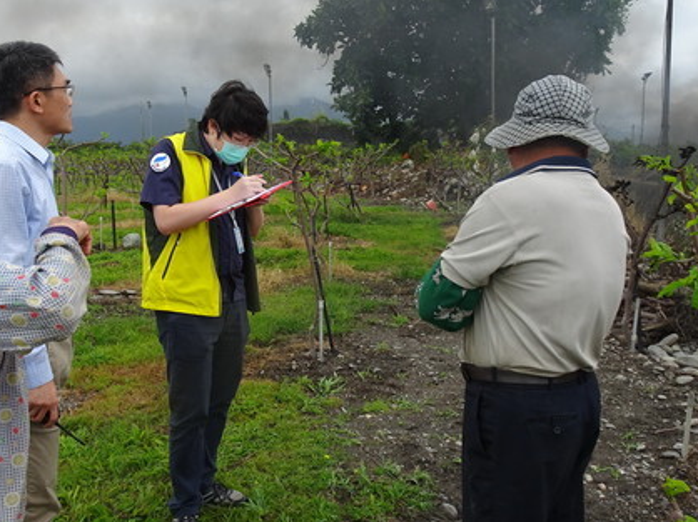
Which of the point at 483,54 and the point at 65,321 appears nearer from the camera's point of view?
the point at 65,321

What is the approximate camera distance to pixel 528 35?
2634 cm

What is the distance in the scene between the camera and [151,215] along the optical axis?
254cm

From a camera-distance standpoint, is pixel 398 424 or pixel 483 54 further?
pixel 483 54

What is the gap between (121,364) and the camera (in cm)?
526

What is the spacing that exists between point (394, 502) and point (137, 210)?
1614 cm

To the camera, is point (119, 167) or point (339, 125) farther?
point (339, 125)

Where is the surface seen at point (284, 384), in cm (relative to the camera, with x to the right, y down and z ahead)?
(-51, 97, 476)

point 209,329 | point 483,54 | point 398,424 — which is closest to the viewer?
point 209,329

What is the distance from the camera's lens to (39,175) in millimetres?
1852

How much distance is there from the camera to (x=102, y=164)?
57.0ft

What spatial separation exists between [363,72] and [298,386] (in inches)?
970

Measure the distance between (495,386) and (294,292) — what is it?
586 centimetres

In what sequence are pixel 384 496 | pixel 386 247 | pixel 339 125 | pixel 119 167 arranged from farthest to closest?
1. pixel 339 125
2. pixel 119 167
3. pixel 386 247
4. pixel 384 496

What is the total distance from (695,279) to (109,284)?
744 centimetres

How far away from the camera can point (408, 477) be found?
3.47 metres

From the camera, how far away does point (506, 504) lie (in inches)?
72.4

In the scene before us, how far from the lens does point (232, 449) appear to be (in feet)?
12.2

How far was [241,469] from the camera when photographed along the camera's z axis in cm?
346

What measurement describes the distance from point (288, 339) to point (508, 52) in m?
23.2

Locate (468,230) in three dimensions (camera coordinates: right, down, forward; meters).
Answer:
(0.34, -0.09, 1.81)

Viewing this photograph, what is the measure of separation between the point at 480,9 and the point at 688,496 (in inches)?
1005

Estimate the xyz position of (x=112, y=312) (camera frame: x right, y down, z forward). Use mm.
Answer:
(-2788, 611, 7016)
